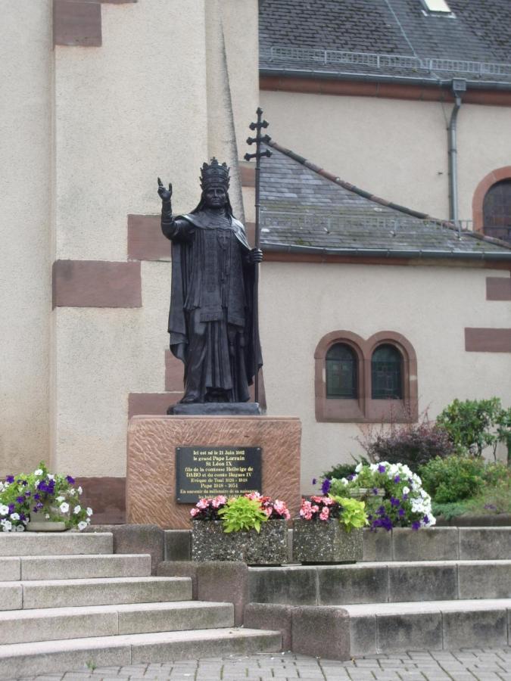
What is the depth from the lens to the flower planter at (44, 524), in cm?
1154.7
